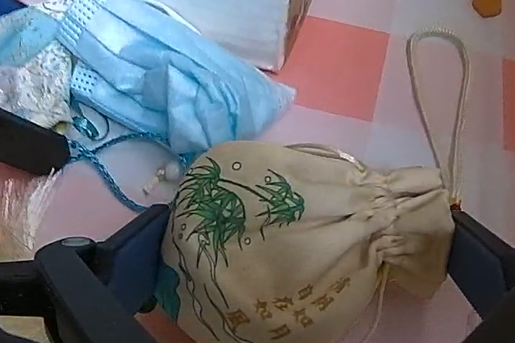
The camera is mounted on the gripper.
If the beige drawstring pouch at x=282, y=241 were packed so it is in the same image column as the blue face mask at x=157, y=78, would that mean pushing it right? No
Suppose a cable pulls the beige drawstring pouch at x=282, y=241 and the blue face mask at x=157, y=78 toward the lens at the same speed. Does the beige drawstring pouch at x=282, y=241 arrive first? Yes
